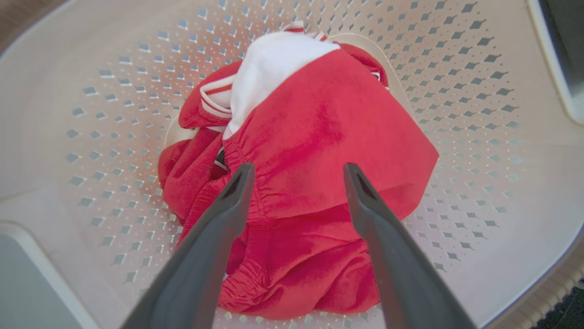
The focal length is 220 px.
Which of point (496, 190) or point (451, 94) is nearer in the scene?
point (496, 190)

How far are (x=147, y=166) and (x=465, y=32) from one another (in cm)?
25.6

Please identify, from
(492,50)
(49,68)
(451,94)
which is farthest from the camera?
(451,94)

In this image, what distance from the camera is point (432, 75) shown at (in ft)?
0.578

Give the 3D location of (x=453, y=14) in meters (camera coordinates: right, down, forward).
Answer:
(0.106, -0.093, 0.140)

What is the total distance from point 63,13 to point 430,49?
0.217 m

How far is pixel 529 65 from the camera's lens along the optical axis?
12.1 centimetres

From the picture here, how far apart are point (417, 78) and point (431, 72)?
0.015 meters

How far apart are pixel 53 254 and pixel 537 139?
0.891ft

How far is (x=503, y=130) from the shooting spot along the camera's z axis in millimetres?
146

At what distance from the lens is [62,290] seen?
93 mm

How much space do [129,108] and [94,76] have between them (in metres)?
0.040

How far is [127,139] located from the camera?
167 mm

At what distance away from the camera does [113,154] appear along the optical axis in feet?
0.509

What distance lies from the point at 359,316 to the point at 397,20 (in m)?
0.217

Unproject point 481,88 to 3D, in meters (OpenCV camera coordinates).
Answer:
(0.132, -0.048, 0.149)

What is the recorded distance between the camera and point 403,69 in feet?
0.645

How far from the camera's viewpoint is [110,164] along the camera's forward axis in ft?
0.495

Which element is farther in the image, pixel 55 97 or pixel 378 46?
pixel 378 46

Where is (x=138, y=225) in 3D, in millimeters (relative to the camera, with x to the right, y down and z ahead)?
(-109, 49, 156)

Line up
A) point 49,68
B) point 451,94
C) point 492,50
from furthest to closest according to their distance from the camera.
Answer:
point 451,94 → point 492,50 → point 49,68

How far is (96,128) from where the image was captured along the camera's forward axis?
0.449ft

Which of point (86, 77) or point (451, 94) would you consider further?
point (451, 94)
